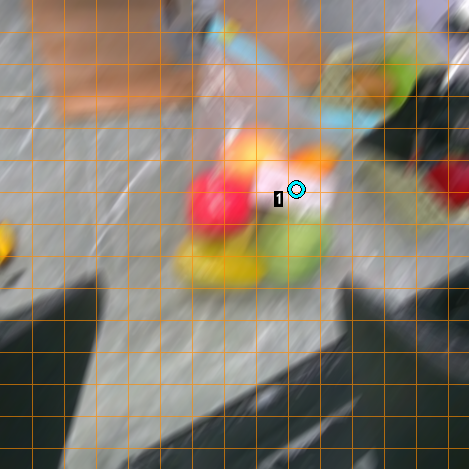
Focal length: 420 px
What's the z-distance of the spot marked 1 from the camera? 42.3 centimeters or so.
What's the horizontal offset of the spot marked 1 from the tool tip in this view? About 6.3 centimeters right.
